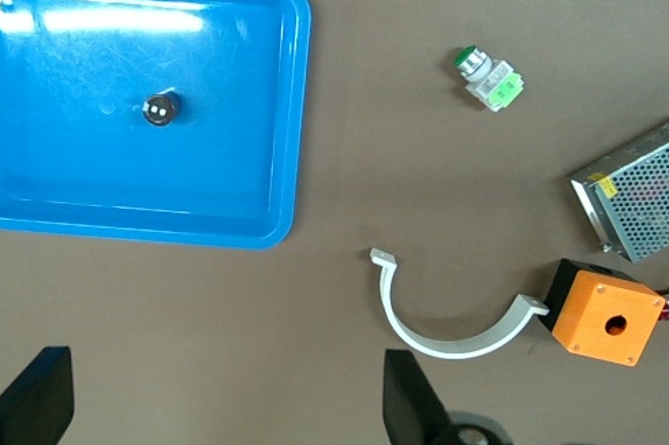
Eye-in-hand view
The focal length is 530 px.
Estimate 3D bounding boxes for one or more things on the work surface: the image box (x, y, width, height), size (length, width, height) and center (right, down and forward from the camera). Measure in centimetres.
orange control box: [542, 259, 123, 107]; [8.4, 8.3, 6.5]; [26.4, 8.3, 59.3] cm

